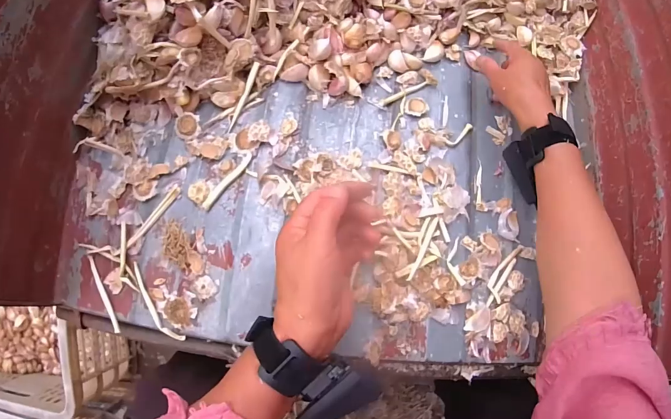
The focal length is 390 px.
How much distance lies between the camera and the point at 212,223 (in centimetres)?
35.8

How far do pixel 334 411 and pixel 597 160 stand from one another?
1.324 feet

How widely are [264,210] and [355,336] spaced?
14.5 cm

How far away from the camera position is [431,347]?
34.9 cm

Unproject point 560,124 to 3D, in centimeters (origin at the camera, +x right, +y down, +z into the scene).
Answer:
(20.5, -8.1, 30.5)

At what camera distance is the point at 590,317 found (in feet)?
0.785

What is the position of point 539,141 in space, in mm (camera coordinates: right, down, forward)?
(187, -66, 318)

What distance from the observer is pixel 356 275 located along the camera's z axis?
35.8 cm

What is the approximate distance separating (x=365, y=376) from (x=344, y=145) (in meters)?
0.232

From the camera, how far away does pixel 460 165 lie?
1.327ft

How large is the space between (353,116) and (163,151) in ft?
0.674

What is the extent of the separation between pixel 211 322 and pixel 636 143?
475 mm

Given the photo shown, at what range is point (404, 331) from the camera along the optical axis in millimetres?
350

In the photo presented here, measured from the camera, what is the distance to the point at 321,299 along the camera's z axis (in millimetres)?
250

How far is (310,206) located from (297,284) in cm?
6.0

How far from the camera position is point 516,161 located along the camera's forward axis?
1.233 feet

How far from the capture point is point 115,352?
59.8cm

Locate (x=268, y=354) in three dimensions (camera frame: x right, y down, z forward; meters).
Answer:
(-0.046, 0.097, 0.243)
